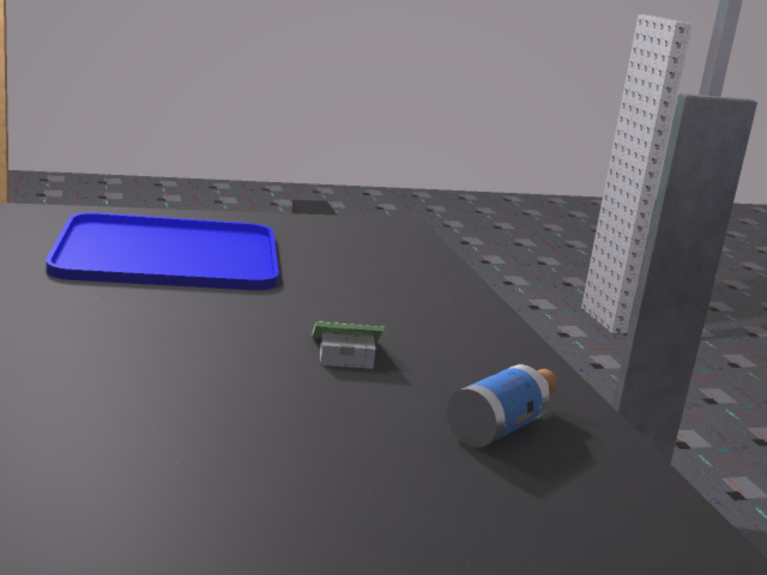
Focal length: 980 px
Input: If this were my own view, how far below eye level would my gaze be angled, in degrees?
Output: Approx. 20 deg.
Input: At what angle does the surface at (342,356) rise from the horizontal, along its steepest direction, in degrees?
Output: Approx. 90 deg.
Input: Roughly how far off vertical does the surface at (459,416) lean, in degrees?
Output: Approx. 0 deg.
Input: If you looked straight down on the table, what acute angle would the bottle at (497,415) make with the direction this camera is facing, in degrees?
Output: Approx. 38 deg.
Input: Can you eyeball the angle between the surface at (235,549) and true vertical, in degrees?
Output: Approx. 90 deg.
